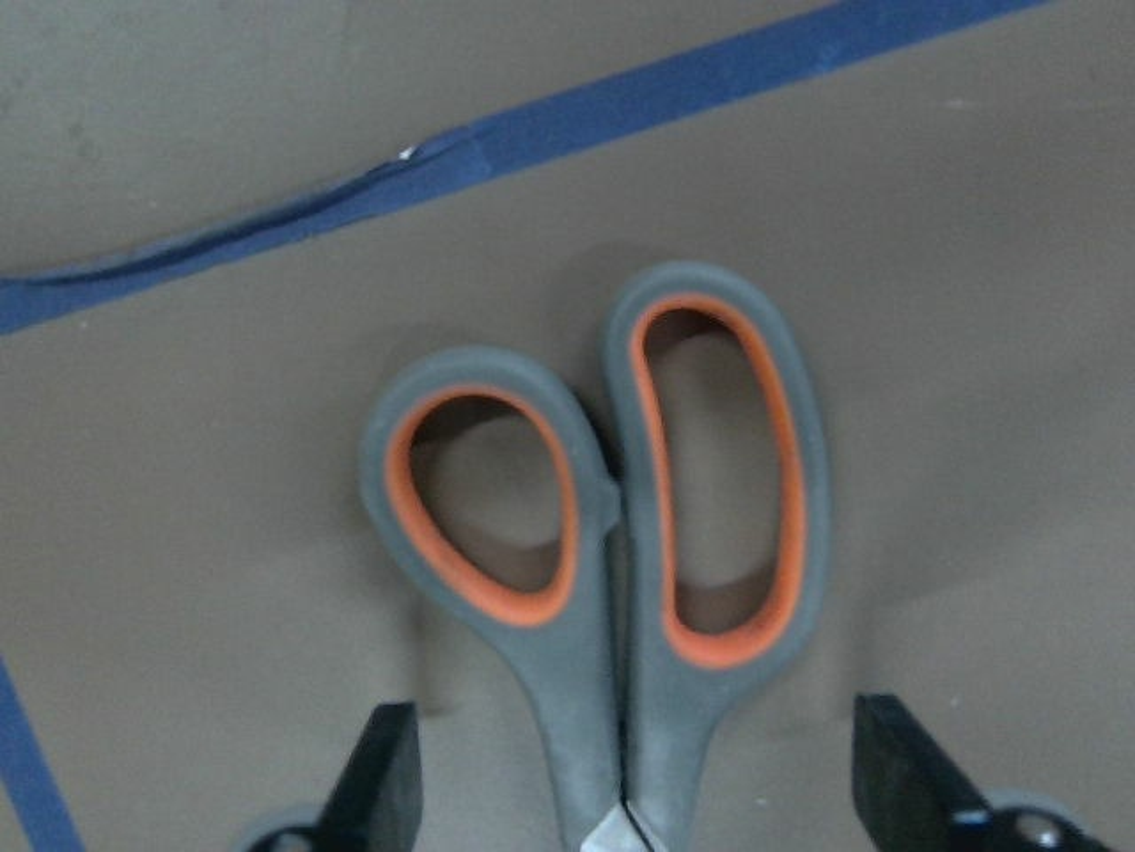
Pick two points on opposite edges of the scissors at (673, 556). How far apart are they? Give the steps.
Real size: about 6.6 cm
Edges: (479, 633), (829, 496)
Size in pixels = sqrt((829 - 479)^2 + (633 - 496)^2) = 376 px
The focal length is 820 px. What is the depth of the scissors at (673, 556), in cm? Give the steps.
Distance = focal length * real size / size in pixels = 820 * 6.6 / 376 = 14.4 cm
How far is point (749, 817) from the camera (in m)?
0.157
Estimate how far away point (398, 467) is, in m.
0.142
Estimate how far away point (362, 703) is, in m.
0.154
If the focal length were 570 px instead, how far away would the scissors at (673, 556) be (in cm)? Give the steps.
Distance = focal length * real size / size in pixels = 570 * 6.6 / 376 = 10.0 cm
